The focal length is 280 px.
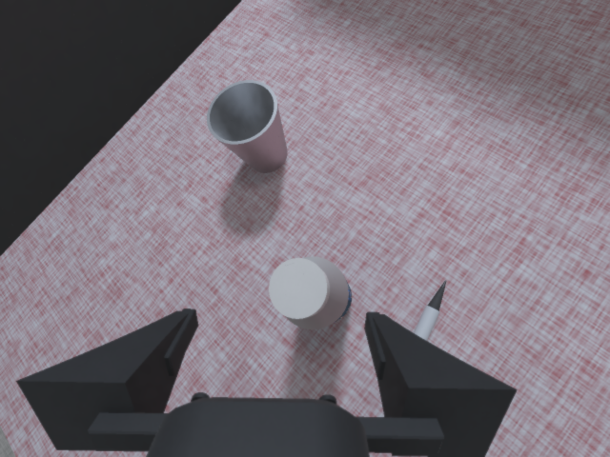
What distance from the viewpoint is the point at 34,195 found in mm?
484

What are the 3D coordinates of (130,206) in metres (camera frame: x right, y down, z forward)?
(-0.220, -0.028, 0.348)

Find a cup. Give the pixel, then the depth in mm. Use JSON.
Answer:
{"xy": [246, 120], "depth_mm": 304}

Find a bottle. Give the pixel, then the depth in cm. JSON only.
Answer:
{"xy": [309, 292], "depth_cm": 13.7}

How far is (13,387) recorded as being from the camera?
312 mm

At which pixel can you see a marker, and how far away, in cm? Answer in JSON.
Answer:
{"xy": [430, 314], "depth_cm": 24.0}

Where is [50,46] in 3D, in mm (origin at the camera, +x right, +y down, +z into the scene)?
(-357, -256, 389)

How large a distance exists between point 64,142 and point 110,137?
71 millimetres

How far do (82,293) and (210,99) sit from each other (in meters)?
0.288

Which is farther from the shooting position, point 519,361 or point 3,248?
point 3,248

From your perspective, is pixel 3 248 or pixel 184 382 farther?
pixel 3 248

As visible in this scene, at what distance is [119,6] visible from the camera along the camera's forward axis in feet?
1.378

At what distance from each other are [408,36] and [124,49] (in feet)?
1.460

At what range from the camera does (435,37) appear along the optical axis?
32.9 cm

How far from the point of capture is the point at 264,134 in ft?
0.815

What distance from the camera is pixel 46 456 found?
0.284m

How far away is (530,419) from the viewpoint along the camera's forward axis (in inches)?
8.59

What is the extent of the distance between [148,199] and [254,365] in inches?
9.30

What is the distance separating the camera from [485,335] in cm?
23.9
